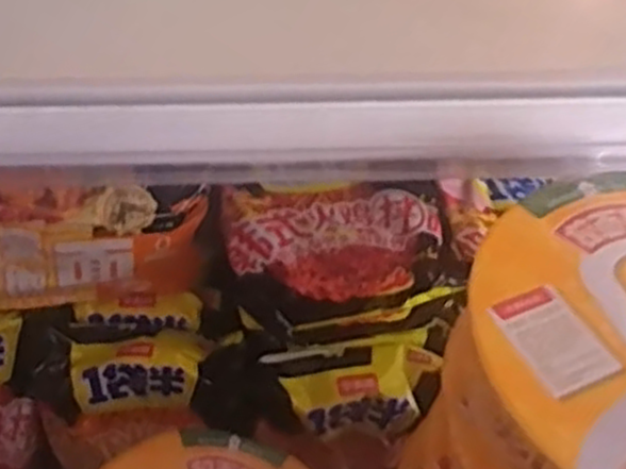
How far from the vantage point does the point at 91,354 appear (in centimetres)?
59.3

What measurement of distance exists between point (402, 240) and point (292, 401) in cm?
13.2

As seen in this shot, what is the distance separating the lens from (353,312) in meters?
0.560

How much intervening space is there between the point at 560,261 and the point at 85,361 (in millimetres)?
360

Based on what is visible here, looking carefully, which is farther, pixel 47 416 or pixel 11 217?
pixel 47 416

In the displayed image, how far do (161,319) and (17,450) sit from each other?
0.487 feet

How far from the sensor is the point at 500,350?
32.7 cm

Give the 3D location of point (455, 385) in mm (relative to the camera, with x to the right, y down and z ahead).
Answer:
(62, 67, 392)

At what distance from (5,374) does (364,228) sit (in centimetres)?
28.2

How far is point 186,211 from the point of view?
557mm

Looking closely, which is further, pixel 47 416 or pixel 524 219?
pixel 47 416

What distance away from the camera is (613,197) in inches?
14.91

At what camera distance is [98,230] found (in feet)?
1.743

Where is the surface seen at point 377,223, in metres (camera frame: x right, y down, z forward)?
(0.042, -0.008, 0.581)

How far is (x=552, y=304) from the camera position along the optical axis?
34.1cm

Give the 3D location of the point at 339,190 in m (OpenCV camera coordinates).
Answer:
(0.017, -0.032, 0.604)

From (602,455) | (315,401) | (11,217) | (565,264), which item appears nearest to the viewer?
(602,455)

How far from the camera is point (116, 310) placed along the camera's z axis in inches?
23.85

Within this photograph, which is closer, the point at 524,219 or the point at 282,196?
the point at 524,219

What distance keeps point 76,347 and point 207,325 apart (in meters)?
0.098

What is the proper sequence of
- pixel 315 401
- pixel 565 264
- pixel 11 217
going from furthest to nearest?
pixel 315 401
pixel 11 217
pixel 565 264

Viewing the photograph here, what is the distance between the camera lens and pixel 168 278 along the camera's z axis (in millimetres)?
606

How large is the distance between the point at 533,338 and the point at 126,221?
28.9 cm
